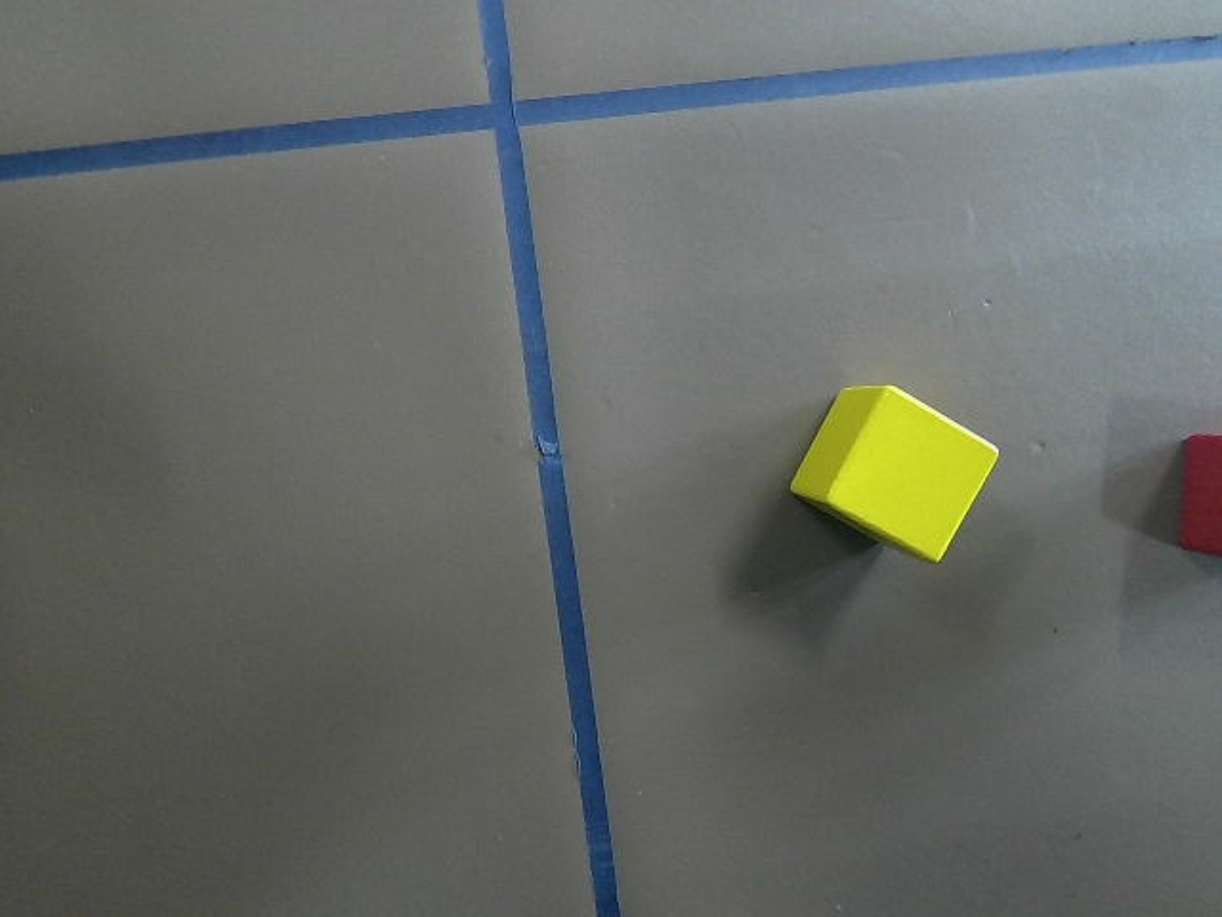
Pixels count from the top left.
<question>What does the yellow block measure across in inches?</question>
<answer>2.4 inches</answer>
